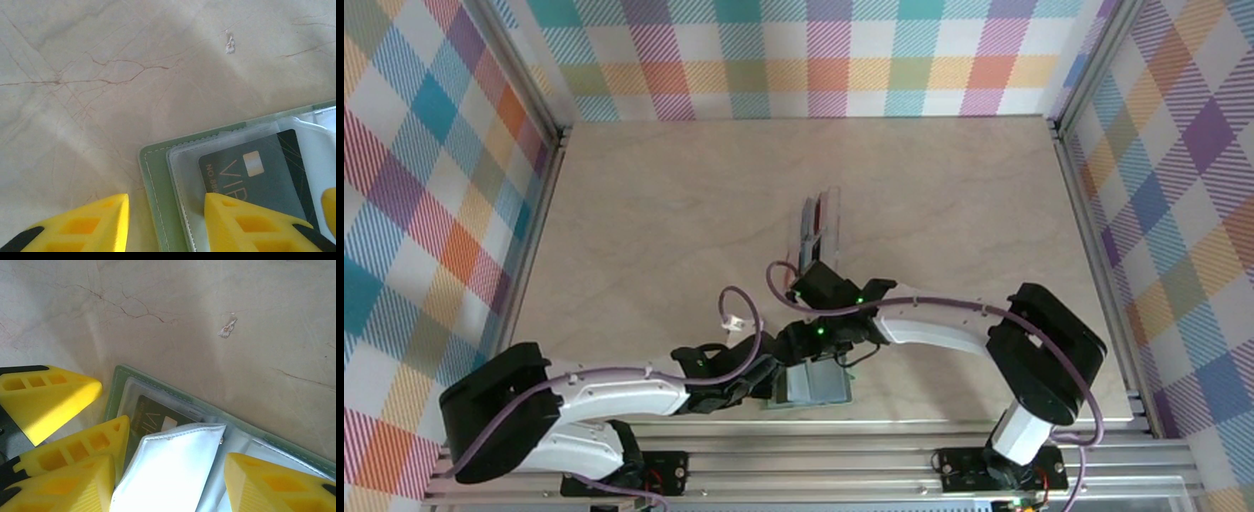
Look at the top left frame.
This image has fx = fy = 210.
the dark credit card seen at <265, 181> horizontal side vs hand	right
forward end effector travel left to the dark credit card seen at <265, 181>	0.5 inches
